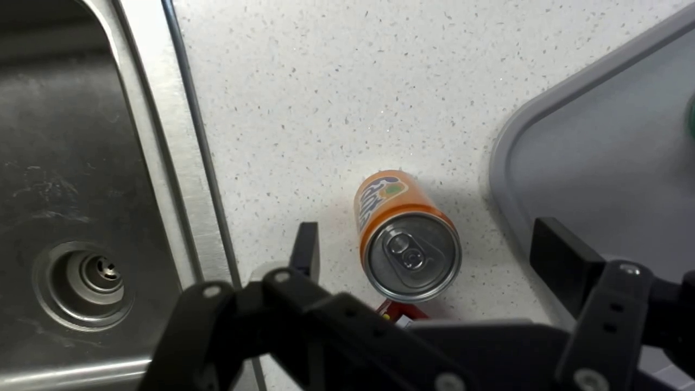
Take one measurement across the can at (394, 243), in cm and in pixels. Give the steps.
Actual size ≈ 5.4 cm
Endpoints: (364, 271), (436, 206)
Apparent size = √((436 - 364)² + (271 - 206)²) = 97 px
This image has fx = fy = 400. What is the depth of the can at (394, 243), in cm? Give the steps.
Depth = focal length × actual size / apparent size = 400 × 5.4 / 97 = 22.3 cm
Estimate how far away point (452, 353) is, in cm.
8.9
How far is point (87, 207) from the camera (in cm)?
43.3
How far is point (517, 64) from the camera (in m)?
0.29
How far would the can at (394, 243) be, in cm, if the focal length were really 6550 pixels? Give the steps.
Depth = focal length × actual size / apparent size = 6550 × 5.4 / 97 = 364.6 cm
